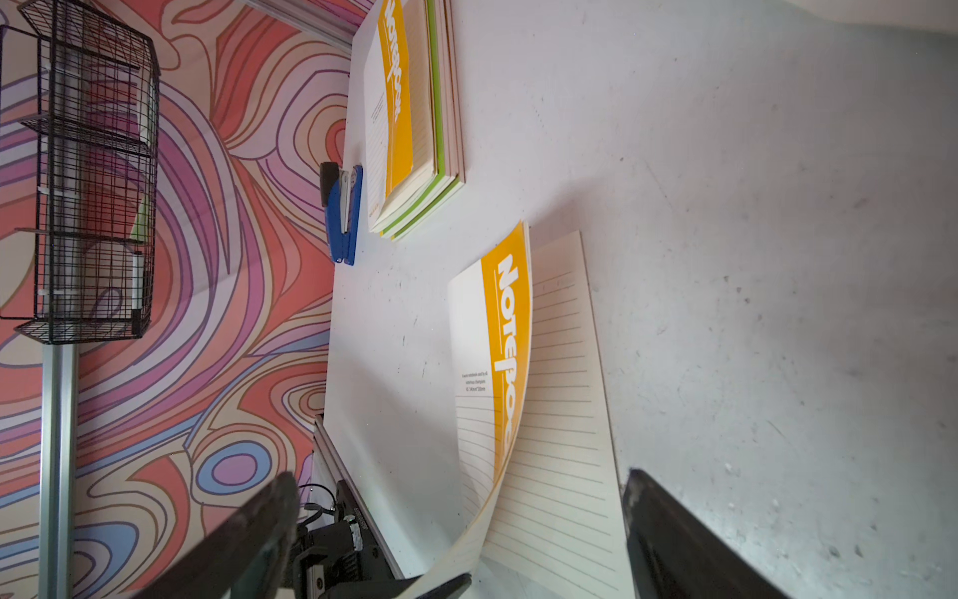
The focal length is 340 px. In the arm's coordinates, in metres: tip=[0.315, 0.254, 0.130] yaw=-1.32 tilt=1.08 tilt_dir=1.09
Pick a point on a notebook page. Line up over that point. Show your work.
Notebook page: at (557, 529)
Where the gripper would land: (663, 438)
Offset right in the image ≈ -0.069 m
Offset up in the image ≈ -0.063 m
Image right, in the arm's axes = (cos(yaw), sin(yaw)) = (cos(-1.32), sin(-1.32)) = (0.248, -0.969)
Image up, in the arm's axes = (-sin(yaw), cos(yaw)) = (0.969, 0.248)
Move = offset right × image right + offset up × image up = -0.069 × (0.248, -0.969) + (-0.063) × (0.969, 0.248) = (-0.078, 0.051) m
Target = tip + move = (0.315, 0.254) + (-0.078, 0.051) = (0.237, 0.305) m
Distance to move = √((-0.078)² + 0.051²) = 0.093 m
Lined up before moving (within 0.02 m)? 0.093 ≥ 0.02, so no
